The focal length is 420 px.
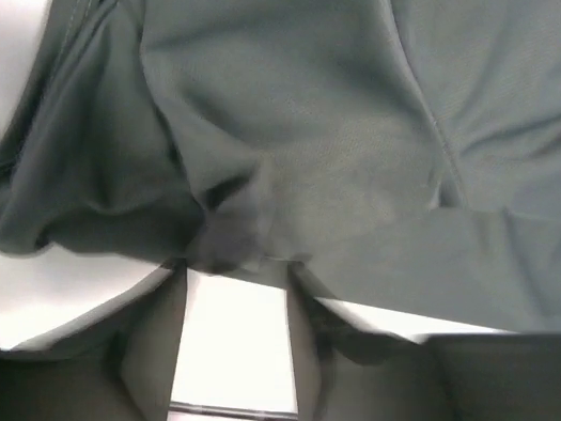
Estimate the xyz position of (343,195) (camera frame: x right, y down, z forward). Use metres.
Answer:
(0.026, -0.006, 0.180)

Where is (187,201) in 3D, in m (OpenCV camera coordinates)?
(-0.038, -0.004, 0.167)

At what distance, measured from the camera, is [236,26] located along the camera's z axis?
0.133 meters

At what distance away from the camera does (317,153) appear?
16.7 cm

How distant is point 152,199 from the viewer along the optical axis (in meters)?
0.161

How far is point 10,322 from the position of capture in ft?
0.591

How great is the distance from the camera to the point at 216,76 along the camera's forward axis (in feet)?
0.457

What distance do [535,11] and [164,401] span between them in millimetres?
193

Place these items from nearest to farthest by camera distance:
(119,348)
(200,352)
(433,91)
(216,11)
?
(119,348) → (216,11) → (433,91) → (200,352)

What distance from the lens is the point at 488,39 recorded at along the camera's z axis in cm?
16.3

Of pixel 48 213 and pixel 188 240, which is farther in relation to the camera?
pixel 188 240

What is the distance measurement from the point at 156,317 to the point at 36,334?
12.9 centimetres

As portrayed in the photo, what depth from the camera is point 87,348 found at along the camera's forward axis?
68 millimetres

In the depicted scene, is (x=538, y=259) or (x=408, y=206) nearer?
(x=408, y=206)

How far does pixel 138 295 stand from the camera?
0.338 ft

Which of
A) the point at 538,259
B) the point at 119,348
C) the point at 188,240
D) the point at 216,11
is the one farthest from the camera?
the point at 538,259

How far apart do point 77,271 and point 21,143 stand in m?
0.063

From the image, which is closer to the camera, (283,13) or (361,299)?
(283,13)

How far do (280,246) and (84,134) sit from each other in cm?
9.5

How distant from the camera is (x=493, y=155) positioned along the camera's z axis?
0.185 meters

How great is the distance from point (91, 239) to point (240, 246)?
0.062 m

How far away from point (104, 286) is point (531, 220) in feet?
0.803

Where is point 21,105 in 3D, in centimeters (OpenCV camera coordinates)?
(-8.6, -3.5, 13.3)
